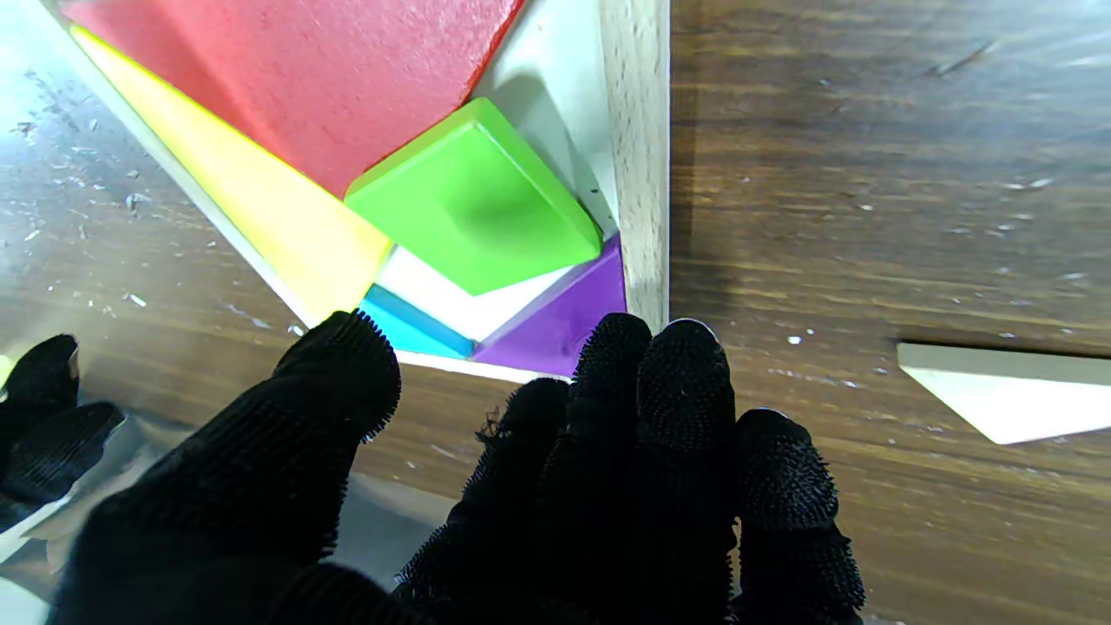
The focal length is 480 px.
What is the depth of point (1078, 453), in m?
0.141
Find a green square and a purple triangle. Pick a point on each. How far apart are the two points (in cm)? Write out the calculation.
Green square: pixel (464, 196), depth ≈ 11.8 cm
Purple triangle: pixel (538, 341), depth ≈ 17.1 cm
Gap across the image ≈ 4.1 cm
Depth gap = 17.1 − 11.8 = 5.3 cm
Distance = √(gap across the image² + depth gap²) = √(4.1² + 5.3²) = 6.7 cm
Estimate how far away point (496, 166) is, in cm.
10.8
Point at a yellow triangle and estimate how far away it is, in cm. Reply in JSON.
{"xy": [322, 248], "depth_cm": 16.1}
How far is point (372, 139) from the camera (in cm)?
11.6
